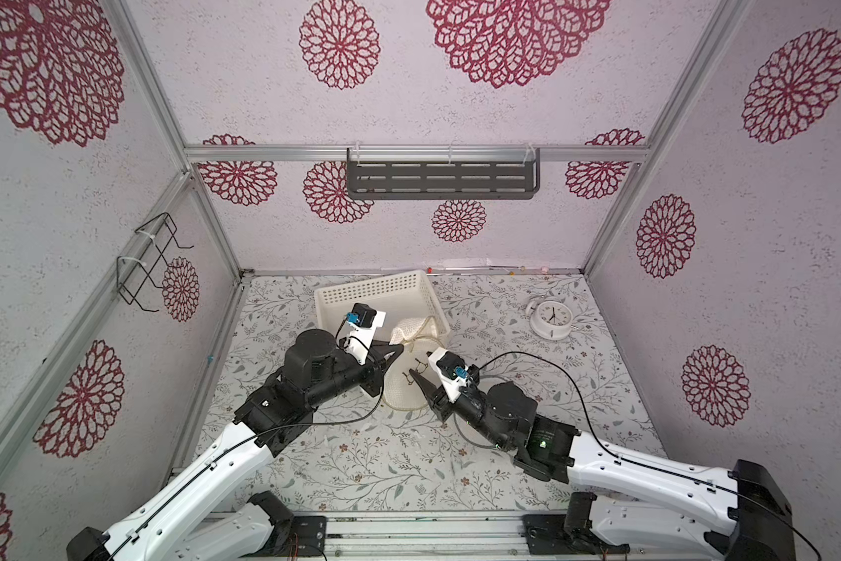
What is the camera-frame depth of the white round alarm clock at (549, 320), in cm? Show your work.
True size: about 12.1 cm
Edges: (549, 300), (549, 340)
Size in the image = 340 - 300 = 40 px
Focal length: about 370 px
Distance = focal length * true size / size in the image = 370 * 12.1 / 40 = 111.9 cm
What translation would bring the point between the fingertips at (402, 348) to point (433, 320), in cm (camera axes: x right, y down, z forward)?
6.2, -4.9, 5.1
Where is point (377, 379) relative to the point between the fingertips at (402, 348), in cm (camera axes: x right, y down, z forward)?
-4.2, 4.0, -9.1
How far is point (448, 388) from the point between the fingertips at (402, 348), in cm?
12.5
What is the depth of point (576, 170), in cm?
102.2
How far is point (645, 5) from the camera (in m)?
0.738
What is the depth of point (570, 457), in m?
0.520
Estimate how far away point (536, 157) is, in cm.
92.1
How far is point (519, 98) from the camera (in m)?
0.874
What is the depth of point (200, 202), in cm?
103.1
